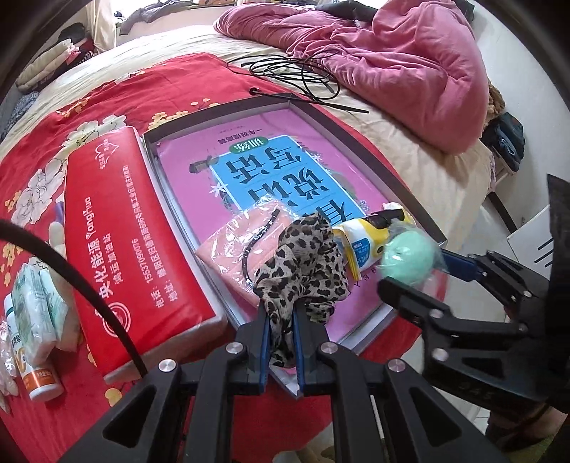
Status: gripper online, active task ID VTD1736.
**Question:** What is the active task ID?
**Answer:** The active task ID is VTD1736.

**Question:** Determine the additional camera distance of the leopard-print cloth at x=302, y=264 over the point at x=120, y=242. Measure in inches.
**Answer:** ~1.4 inches.

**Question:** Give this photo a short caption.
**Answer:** Robot gripper over a box of items

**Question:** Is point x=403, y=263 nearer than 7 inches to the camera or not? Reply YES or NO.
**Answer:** YES.

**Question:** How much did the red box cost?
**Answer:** Can't tell from the photo

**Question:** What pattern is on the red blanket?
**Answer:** The red blanket has a floral pattern.

